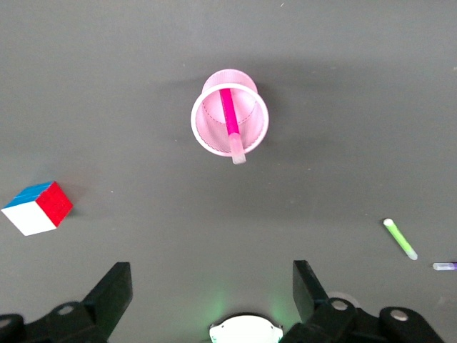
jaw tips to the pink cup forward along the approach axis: 0.234 m
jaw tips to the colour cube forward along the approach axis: 0.271 m
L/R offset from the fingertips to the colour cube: left 0.293 m
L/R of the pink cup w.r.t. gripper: left
